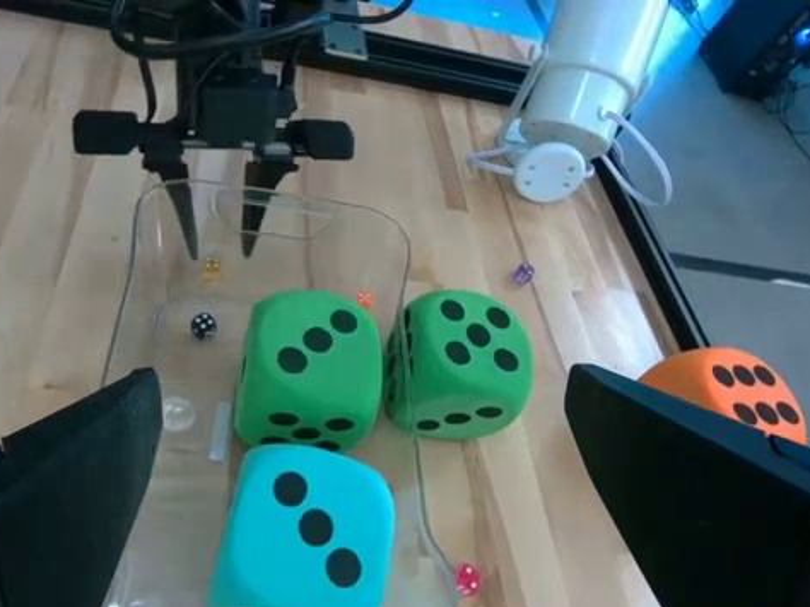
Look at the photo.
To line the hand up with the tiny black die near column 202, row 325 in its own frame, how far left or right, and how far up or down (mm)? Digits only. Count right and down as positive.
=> (-97, 93)
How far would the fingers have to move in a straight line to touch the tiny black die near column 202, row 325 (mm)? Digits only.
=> 297
